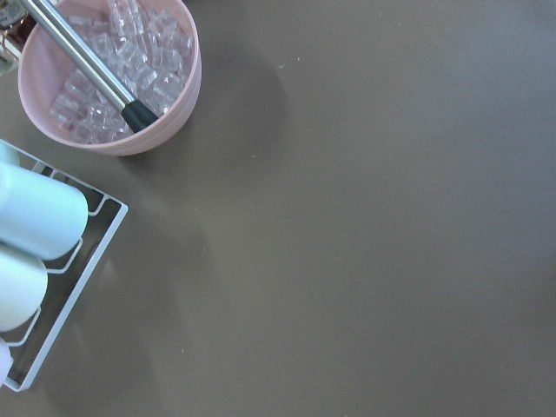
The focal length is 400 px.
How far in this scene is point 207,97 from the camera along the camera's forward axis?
503 millimetres

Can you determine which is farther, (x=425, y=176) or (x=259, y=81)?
(x=259, y=81)

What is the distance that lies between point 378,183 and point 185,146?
0.232m

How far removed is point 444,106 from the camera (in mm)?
466

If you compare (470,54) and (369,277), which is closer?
(369,277)

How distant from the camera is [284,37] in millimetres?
512

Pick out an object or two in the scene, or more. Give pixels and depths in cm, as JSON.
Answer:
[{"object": "pink bowl", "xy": [161, 78], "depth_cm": 45.2}]

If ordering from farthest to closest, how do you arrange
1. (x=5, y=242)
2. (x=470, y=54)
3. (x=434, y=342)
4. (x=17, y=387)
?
(x=470, y=54), (x=17, y=387), (x=434, y=342), (x=5, y=242)

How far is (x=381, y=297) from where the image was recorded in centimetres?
42.2

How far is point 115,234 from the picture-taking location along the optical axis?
1.546 ft

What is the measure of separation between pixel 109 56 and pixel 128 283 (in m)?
0.258

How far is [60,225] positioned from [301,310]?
248 millimetres

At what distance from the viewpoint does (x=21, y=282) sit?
359mm

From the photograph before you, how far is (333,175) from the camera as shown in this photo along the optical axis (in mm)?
460

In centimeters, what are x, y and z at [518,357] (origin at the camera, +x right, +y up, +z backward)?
(23.4, -14.3, -39.4)

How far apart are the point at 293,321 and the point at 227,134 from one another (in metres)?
0.231

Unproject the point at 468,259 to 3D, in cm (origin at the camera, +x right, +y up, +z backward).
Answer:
(19.9, -5.1, -42.2)

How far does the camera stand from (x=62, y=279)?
461 millimetres
